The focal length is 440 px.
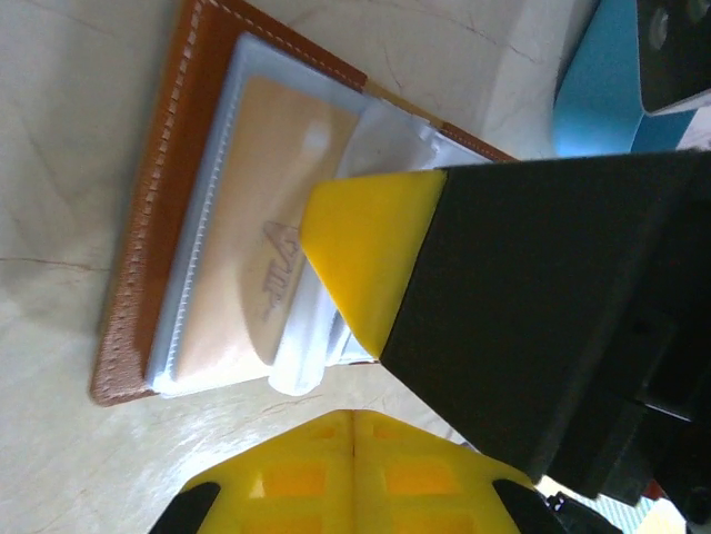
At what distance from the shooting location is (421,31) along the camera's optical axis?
0.141 metres

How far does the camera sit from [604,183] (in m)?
0.062

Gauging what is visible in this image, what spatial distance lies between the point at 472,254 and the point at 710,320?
4.1 cm

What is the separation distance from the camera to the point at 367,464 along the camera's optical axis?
67 mm

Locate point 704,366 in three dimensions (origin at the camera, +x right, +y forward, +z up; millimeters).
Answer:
(58, 70, -16)

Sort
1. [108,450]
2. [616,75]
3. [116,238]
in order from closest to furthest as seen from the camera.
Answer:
[116,238]
[108,450]
[616,75]

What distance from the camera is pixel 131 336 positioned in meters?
0.114

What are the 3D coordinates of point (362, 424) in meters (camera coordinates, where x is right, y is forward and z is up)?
(0.003, 0.081, -0.029)

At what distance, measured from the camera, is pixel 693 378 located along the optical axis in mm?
71

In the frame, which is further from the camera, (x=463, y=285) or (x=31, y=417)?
(x=31, y=417)

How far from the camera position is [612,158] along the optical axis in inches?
2.43

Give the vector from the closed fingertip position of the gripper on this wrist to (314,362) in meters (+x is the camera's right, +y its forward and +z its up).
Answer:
(-0.013, 0.065, 0.001)

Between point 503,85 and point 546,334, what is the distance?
0.153 m

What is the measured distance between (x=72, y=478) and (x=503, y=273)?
135mm

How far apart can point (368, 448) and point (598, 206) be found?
0.052 metres

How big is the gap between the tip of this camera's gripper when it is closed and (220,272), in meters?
0.056

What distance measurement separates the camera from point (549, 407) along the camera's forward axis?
0.225 feet

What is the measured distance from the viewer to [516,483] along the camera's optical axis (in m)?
0.062

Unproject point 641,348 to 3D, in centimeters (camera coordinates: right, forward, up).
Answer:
(4.8, 7.0, -1.3)

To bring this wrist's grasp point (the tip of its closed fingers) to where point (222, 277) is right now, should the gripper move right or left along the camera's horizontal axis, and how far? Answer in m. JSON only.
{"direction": "left", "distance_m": 0.035}

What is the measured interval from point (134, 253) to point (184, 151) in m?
0.027

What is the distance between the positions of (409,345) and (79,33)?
85 millimetres

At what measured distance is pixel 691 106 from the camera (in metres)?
0.112

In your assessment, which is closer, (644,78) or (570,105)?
(644,78)

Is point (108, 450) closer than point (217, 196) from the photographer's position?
No

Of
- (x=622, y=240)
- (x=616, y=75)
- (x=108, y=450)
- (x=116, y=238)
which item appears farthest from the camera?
(x=616, y=75)

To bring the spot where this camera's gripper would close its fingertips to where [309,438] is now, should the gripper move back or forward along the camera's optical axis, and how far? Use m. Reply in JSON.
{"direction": "back", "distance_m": 0.017}
